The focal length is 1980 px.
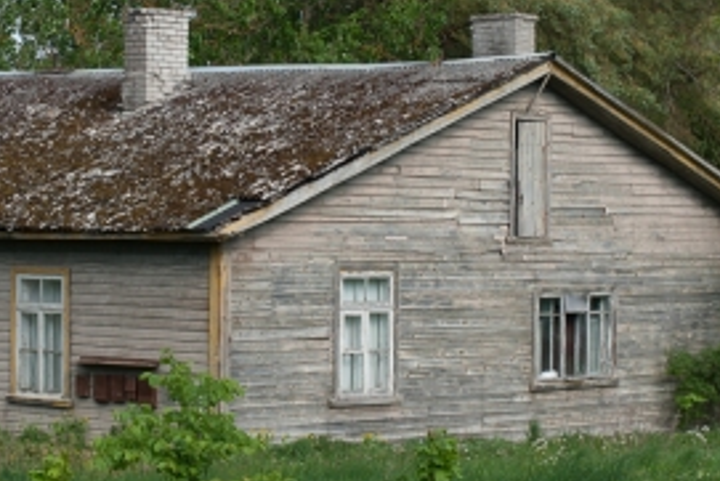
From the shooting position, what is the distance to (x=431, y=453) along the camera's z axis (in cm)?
1169

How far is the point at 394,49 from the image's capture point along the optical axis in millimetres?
39429

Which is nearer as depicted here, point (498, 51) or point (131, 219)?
point (131, 219)

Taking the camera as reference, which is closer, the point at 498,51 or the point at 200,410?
the point at 200,410

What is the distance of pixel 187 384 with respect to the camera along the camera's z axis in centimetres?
1393

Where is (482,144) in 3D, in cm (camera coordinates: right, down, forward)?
(159, -125, 2594)

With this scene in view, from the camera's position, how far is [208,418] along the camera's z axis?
45.4ft

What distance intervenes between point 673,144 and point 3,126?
9660 millimetres

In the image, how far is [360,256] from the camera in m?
24.6

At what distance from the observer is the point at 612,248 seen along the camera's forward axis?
2799 cm

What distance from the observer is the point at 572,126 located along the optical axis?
2720 cm

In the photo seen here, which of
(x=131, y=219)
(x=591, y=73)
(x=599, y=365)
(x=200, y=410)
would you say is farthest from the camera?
(x=591, y=73)

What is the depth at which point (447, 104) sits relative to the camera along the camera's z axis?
24880 millimetres

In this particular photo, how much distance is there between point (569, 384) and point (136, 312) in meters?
6.54

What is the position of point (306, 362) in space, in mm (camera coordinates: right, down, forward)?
(-645, 1478, 24074)

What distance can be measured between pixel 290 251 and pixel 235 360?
156 centimetres

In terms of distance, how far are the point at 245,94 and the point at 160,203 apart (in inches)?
157

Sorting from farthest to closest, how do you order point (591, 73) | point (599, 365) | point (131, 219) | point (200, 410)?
1. point (591, 73)
2. point (599, 365)
3. point (131, 219)
4. point (200, 410)

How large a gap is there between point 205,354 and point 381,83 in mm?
5455

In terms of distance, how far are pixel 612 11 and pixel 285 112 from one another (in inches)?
475

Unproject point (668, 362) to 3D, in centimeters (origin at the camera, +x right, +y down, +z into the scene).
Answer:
(443, 175, 2891)

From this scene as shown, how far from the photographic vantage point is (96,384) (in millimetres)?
24228
